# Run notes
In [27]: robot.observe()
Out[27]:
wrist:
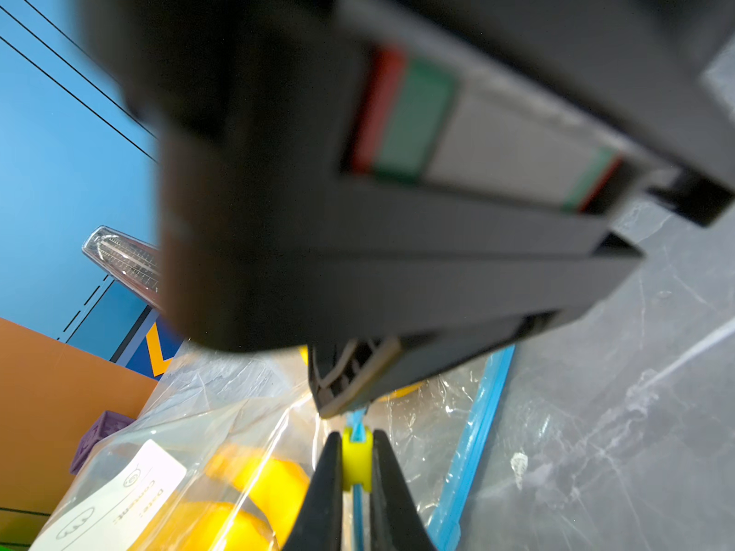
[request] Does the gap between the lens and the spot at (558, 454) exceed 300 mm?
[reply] no
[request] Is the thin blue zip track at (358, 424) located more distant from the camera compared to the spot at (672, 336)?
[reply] no
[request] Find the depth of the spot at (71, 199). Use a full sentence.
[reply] The camera is separated from the spot at (71, 199) by 485 mm.
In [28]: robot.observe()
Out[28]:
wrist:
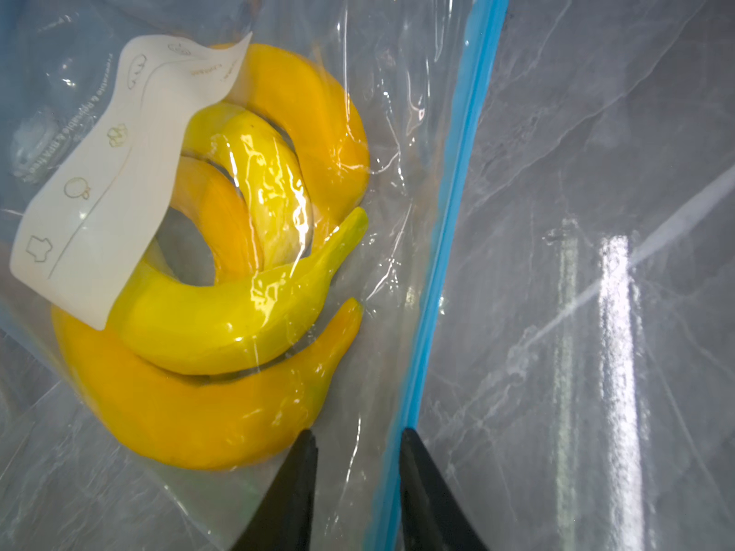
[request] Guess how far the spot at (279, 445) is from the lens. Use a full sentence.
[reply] The distance from the camera to the spot at (279, 445) comes out to 120 mm.
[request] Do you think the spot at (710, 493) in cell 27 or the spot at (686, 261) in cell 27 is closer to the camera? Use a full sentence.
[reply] The nearer to the camera, of the spot at (710, 493) in cell 27 and the spot at (686, 261) in cell 27, is the spot at (710, 493) in cell 27.
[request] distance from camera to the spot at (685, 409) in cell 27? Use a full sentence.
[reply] The spot at (685, 409) in cell 27 is at a depth of 130 mm.
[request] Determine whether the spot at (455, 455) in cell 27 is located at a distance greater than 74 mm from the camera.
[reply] yes
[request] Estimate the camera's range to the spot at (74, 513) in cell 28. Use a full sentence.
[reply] The camera is separated from the spot at (74, 513) in cell 28 by 171 mm.
